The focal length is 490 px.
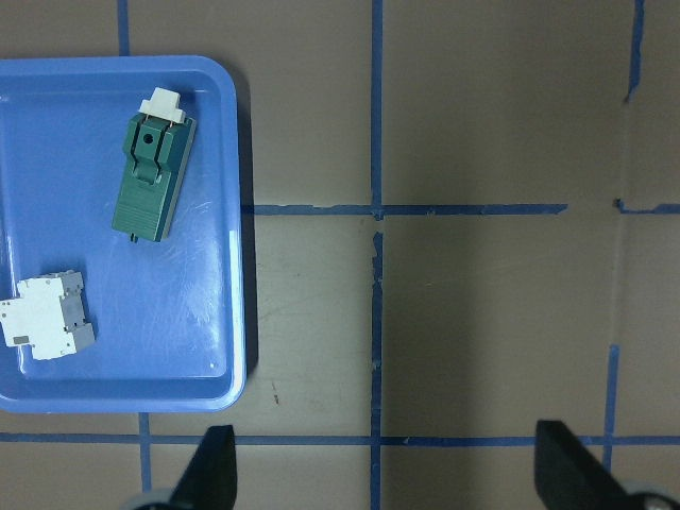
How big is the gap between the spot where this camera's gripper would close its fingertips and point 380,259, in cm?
33.4

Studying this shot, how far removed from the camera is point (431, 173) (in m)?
0.479

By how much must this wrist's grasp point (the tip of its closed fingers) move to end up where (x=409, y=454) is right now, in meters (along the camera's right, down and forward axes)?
(0.057, 0.148, 0.354)

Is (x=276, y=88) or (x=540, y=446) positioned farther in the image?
(x=276, y=88)

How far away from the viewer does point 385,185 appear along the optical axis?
0.480 metres

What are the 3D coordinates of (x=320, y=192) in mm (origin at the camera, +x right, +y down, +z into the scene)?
(-22, -63, 481)

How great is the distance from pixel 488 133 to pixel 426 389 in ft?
0.860

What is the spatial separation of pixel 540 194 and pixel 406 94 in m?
0.163

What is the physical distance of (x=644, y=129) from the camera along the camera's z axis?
1.549 feet

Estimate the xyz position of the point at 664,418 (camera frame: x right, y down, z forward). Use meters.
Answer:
(0.333, 0.167, 0.508)

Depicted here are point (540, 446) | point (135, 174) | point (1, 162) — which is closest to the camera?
point (540, 446)

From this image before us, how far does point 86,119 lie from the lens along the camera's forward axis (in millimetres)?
471

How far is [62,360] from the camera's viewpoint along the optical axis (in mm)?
503

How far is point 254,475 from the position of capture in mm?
518

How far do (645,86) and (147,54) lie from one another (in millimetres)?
474

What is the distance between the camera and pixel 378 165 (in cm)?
47.8

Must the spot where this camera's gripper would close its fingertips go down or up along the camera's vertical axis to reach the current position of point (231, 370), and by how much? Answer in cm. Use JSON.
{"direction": "down", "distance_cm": 5.5}

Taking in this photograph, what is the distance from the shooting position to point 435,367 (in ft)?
1.648

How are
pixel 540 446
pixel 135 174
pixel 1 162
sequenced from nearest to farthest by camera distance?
pixel 540 446 < pixel 135 174 < pixel 1 162

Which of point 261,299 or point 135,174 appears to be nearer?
point 135,174

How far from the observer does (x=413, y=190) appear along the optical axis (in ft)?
1.576

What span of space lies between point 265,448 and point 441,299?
24.0 cm

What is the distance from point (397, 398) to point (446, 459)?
84mm

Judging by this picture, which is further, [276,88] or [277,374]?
[277,374]

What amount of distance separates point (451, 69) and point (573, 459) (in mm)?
416

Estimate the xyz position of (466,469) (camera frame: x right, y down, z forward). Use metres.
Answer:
(0.130, 0.222, 0.516)

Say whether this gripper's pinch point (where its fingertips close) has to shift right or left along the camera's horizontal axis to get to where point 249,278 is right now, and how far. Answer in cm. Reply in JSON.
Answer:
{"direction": "left", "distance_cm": 10.6}
